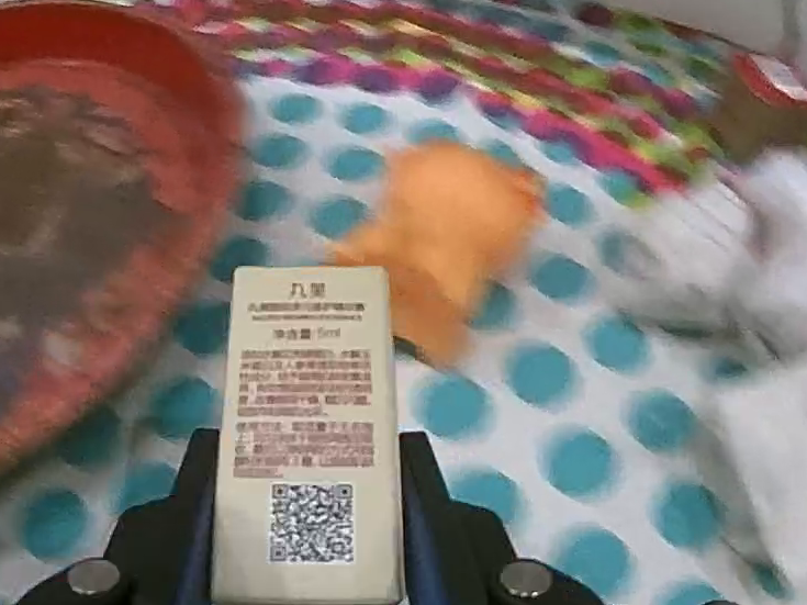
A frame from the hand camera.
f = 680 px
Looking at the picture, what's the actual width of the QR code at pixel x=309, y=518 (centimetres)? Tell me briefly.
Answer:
The physical width of the QR code at pixel x=309, y=518 comes out to 1.3 cm.
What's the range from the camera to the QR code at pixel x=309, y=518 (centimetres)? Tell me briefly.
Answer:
Looking through the camera, the QR code at pixel x=309, y=518 is about 10.0 cm away.
